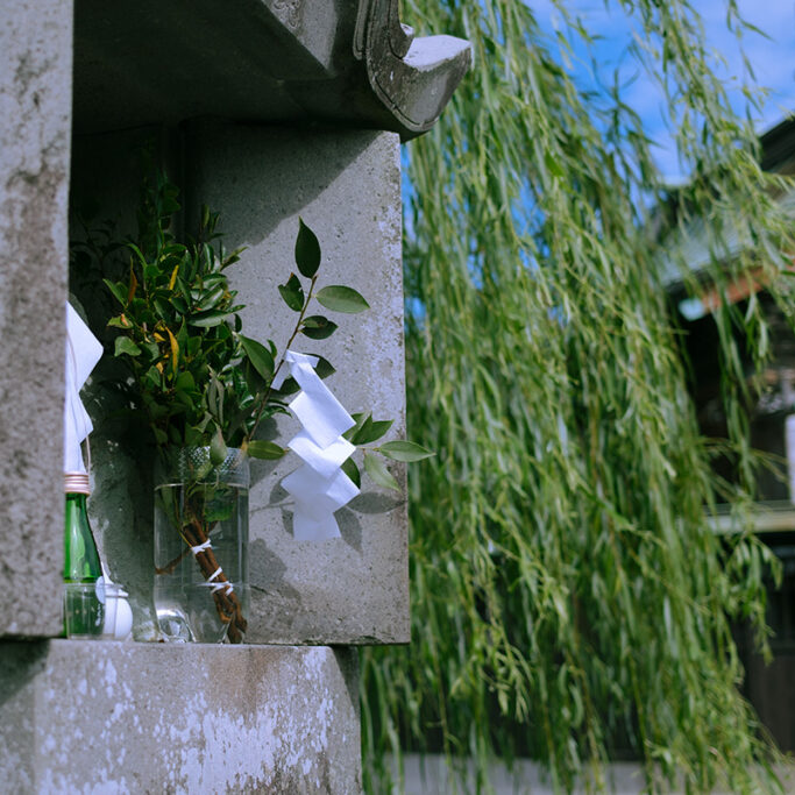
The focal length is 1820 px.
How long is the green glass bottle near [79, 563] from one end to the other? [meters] 0.16 metres
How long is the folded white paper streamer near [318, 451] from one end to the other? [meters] 0.20 metres
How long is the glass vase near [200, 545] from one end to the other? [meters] 0.20 metres
